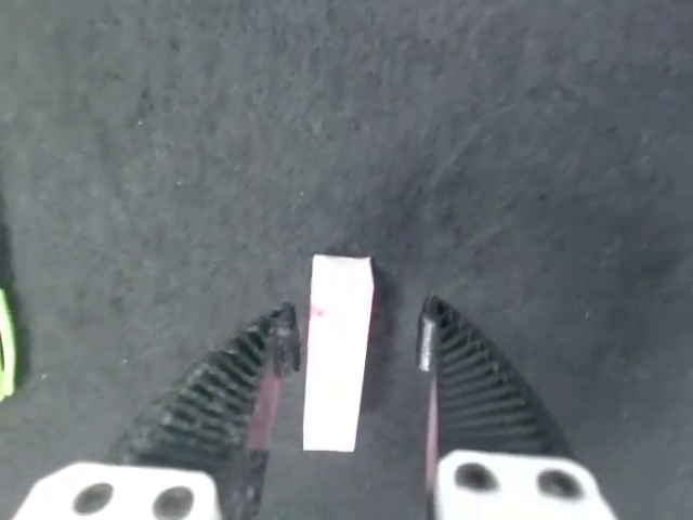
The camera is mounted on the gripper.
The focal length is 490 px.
> How far does the camera sit from the white eraser near (336, 352), in inches? Just the number.
5.0
> How far from the camera would you say point (562, 412) is, in inches? Just the number.
6.5
> Of the two, point (205, 369) and point (276, 257), which is closest to the camera?
point (205, 369)
> Now find how far the white eraser near (336, 352) is from point (562, 412). Give it in inches. Just the number.
3.4
> What's the depth to point (633, 226), in inches? Just the number.
5.5
> Is point (388, 387) less than 4.3 inches away from where the picture was taken? Return a boolean.
false
